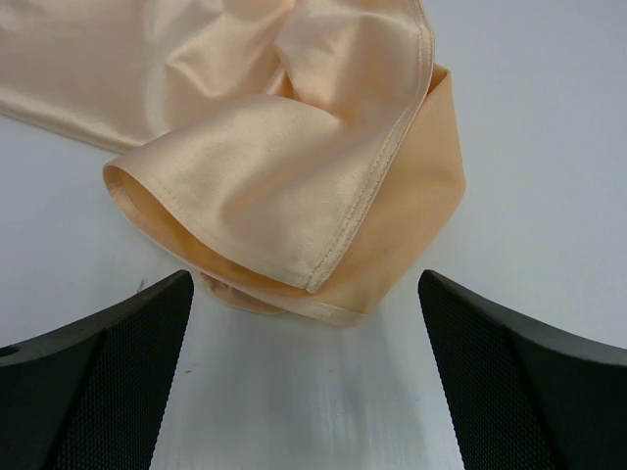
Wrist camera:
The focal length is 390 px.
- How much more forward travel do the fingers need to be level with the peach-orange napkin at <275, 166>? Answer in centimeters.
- Roughly 7.6 centimeters.
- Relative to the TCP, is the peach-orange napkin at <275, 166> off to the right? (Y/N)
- N
